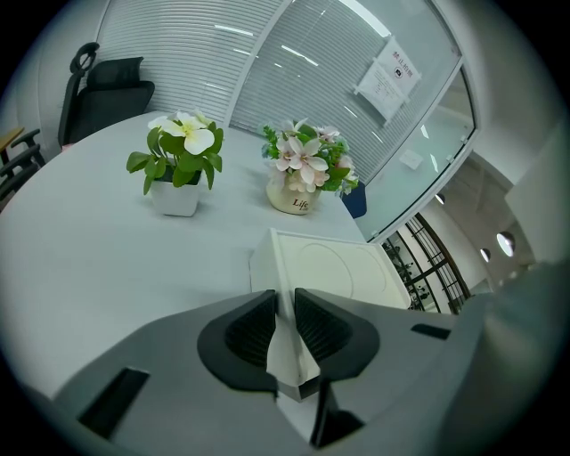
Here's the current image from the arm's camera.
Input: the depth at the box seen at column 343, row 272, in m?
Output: 0.156 m
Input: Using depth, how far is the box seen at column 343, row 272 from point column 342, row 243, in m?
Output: 0.052 m
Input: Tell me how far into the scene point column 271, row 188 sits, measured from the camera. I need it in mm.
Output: 288 mm
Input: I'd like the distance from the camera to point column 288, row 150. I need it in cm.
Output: 21.7 cm
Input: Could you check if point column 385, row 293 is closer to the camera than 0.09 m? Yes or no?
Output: no
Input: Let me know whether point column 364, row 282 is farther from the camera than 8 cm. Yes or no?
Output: yes
